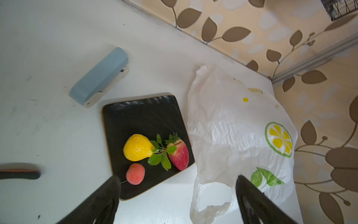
Q: need to line the fingers up with the dark square tray near (141, 116), which way, left or right?
A: left
Q: how far is the hand from the yellow lemon-like fruit near (137, 147) at the finger tips
(in centimetres)
A: 19 cm
Q: I want to know how far the red strawberry near (179, 155) is from the camera. (in centimetres)
A: 30 cm
Q: Compute the x-y correction (gripper frame, no approach) needed to point the gripper at the blue stapler near (100, 75). (in centimetres)
A: 17 cm left, then 3 cm up
Q: What is the fingertip distance to the white plastic bag near (232, 126), in centimetres?
A: 25 cm
Q: What's the forward offset of the blue stapler near (100, 75) from the fingertips along the tool axis, in centimetres?
A: 22 cm
